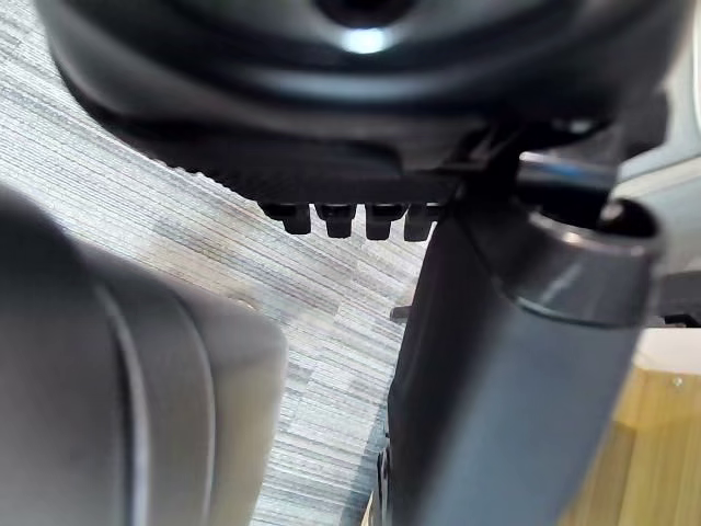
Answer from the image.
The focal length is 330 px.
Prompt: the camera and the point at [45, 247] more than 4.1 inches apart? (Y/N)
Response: Y

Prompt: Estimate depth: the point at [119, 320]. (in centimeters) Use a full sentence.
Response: Looking through the camera, the point at [119, 320] is about 12.9 centimeters away.

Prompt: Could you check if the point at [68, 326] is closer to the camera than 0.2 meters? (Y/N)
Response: Y

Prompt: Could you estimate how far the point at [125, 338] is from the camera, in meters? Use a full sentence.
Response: Looking through the camera, the point at [125, 338] is about 0.126 meters away.

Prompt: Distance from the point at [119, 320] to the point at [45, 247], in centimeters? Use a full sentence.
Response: From the point at [45, 247] to the point at [119, 320] it is 5.6 centimeters.

